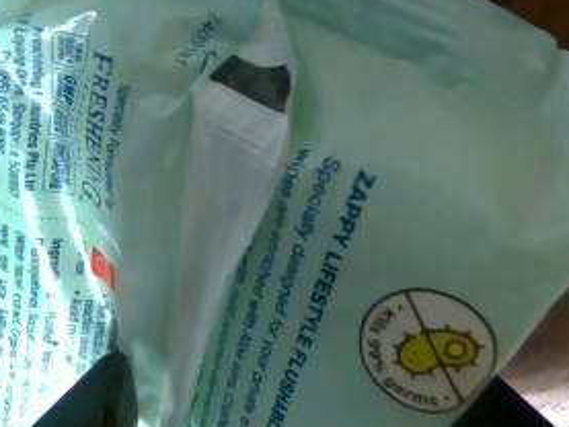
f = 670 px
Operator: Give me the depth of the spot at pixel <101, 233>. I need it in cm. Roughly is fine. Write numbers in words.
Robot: Eight centimetres
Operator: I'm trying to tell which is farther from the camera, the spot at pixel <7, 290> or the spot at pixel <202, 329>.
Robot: The spot at pixel <7, 290>
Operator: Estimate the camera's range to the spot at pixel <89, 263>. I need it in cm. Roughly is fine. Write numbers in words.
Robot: Nine centimetres
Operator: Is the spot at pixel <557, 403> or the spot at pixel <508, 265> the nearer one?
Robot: The spot at pixel <508, 265>
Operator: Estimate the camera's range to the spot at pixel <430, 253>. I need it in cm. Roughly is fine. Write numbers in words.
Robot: Six centimetres
